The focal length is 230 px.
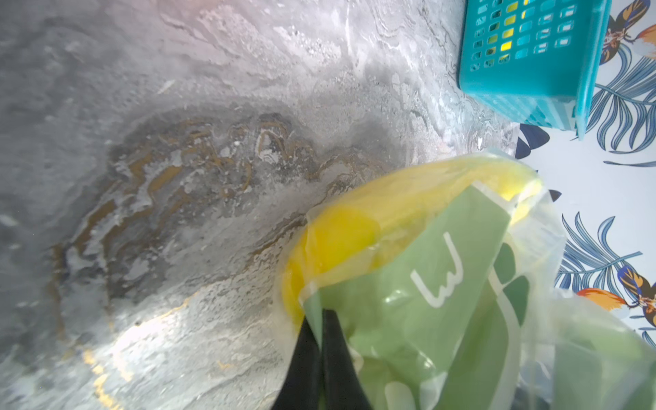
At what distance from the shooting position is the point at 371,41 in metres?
0.161

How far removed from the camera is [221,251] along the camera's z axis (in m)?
0.112

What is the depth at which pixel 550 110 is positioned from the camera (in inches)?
9.76

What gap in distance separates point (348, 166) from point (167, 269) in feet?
0.387

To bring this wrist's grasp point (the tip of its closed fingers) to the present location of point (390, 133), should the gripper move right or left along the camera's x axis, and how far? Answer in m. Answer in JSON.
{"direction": "right", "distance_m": 0.056}

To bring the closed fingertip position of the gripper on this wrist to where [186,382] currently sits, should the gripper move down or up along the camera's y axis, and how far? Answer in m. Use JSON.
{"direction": "down", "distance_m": 0.035}

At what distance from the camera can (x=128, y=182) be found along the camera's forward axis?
85mm

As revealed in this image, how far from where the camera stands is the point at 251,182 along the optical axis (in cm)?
11.8

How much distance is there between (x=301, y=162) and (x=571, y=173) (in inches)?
28.54

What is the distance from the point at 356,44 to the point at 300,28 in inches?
1.83

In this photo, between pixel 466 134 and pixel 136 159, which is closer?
pixel 136 159

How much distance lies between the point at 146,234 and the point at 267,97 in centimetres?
7.9

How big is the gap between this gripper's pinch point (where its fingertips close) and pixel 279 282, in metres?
0.050

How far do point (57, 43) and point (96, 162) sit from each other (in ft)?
0.112

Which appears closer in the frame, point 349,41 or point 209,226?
point 209,226

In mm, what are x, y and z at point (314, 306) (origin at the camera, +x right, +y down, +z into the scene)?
(-4, 42, 91)

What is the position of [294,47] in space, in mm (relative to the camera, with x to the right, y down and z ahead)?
(-15, -73, 123)

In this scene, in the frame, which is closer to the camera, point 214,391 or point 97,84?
point 97,84

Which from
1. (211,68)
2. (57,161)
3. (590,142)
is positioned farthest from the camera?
(590,142)

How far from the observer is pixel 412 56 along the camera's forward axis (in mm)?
199

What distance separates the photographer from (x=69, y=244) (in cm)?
7.8

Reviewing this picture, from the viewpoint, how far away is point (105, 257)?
0.084m

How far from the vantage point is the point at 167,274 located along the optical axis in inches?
3.87

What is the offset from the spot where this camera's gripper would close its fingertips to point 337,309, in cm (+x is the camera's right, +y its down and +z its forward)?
(0.6, -0.1, 1.0)

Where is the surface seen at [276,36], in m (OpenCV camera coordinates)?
(-0.024, -0.074, 0.115)

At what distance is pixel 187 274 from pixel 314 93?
110 millimetres

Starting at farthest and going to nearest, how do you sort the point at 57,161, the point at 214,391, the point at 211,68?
the point at 214,391 > the point at 211,68 > the point at 57,161
